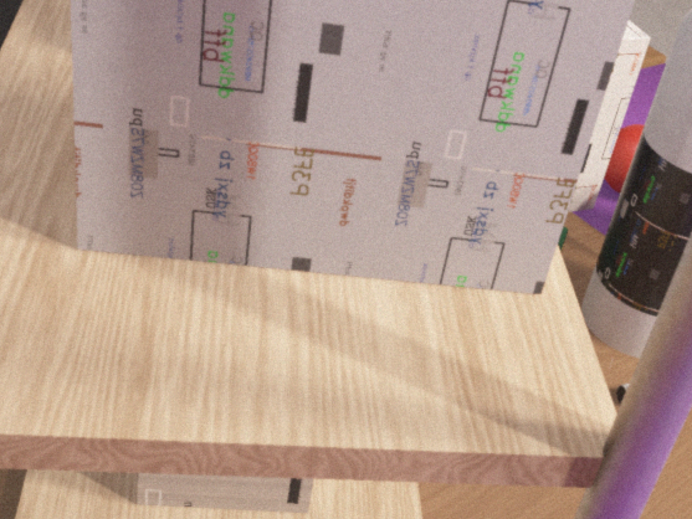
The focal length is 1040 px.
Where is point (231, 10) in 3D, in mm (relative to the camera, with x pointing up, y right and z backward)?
(69, -31, -290)

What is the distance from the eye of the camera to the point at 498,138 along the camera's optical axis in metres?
0.32

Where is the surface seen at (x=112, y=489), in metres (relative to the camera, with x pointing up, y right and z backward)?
(-0.125, -0.126, -0.570)

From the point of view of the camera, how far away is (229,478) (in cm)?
55.3

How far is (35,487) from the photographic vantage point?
1.855ft

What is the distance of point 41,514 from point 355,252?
29.8cm

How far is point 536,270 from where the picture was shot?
0.35 meters

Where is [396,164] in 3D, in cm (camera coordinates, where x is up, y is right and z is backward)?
(2.9, 1.6, -32.0)

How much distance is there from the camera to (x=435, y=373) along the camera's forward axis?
31.5cm

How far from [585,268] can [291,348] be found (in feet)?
1.78

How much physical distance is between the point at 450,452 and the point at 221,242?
0.10 metres

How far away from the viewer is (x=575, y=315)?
347mm

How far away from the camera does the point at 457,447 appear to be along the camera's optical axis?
0.957 feet

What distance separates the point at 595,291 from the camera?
2.443 feet

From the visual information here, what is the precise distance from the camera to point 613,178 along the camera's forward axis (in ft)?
2.92
